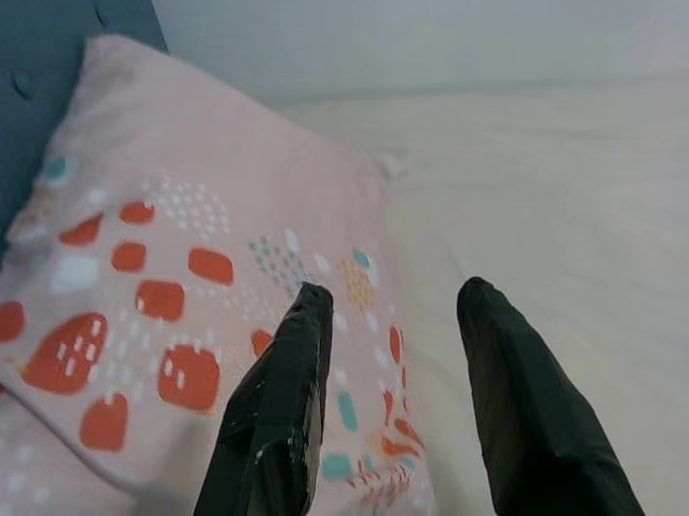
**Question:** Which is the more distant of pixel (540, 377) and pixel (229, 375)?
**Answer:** pixel (229, 375)

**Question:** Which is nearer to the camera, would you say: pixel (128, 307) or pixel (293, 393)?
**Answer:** pixel (293, 393)

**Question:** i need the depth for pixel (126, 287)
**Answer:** approx. 243mm

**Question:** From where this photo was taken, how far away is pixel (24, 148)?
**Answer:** approx. 357mm

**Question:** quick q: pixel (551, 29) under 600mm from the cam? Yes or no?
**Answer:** no

